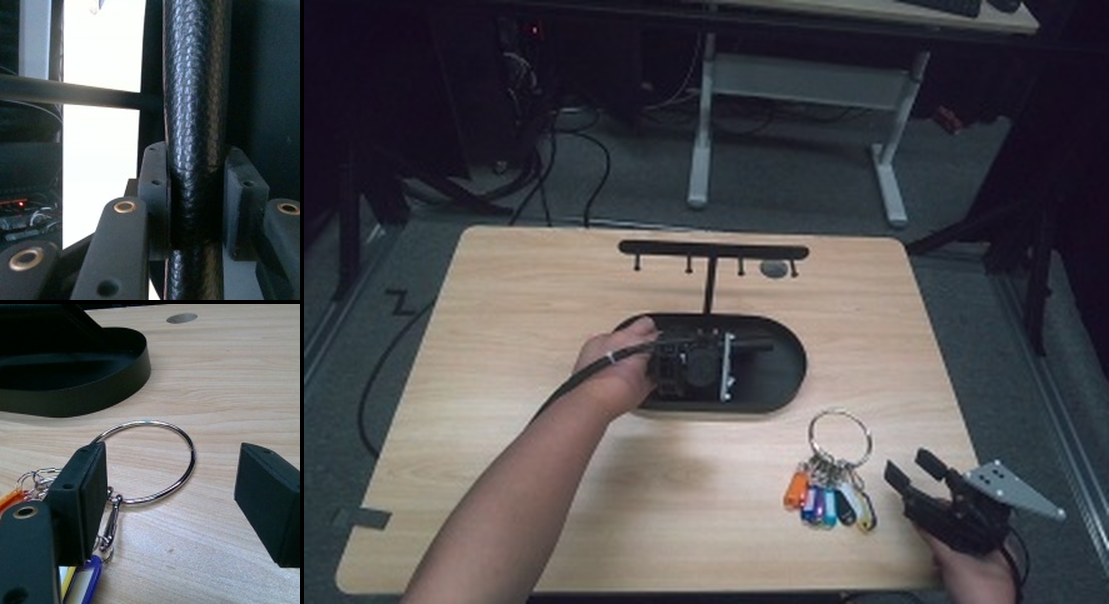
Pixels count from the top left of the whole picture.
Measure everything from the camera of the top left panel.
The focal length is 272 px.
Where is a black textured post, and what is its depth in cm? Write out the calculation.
Location: (194, 94)
Edges: (168, 150), (224, 150)
Apparent size = 224 − 168 = 56 px
Physical size ≈ 1.9 cm
Distance from the camera = focal length × physical size / apparent size = 272 × 1.9 / 56 = 9.2 cm
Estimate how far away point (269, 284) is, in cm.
6.6
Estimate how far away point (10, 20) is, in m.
1.46
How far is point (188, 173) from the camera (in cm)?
8.7
